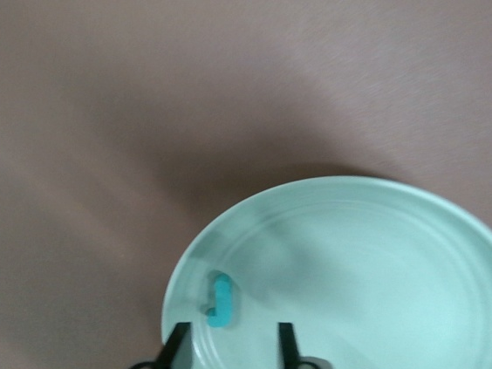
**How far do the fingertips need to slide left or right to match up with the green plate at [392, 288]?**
8.8 centimetres right.

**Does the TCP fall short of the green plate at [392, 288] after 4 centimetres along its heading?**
No.

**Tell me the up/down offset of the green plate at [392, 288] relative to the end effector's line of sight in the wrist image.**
1.8 centimetres up.

